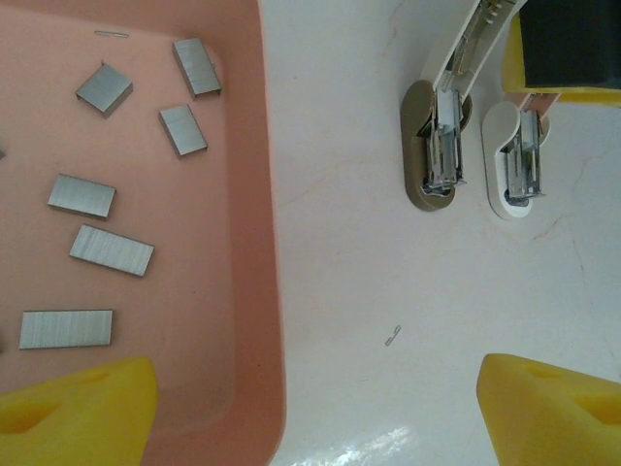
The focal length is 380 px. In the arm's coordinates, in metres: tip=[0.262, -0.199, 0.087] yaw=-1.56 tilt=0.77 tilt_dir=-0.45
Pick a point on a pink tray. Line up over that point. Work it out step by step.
Pink tray: at (201, 315)
Going straight down, the gripper lands at: (279, 362)
Offset right in the image ≈ -0.020 m
Offset up in the image ≈ 0.015 m
Image right, in the arm's axes = (cos(yaw), sin(yaw)) = (cos(-1.56), sin(-1.56)) = (0.011, -1.000)
Image up, in the arm's axes = (-sin(yaw), cos(yaw)) = (1.000, 0.011)
Move = offset right · image right + offset up · image up = -0.020 · (0.011, -1.000) + 0.015 · (1.000, 0.011) = (0.015, 0.020) m
New position = tip + move = (0.262, -0.199) + (0.015, 0.020) = (0.277, -0.179) m
Length of the move = √(0.015² + 0.020²) = 0.025 m
Lined up to begin with (within 0.02 m)? 0.025 ≥ 0.02, so no
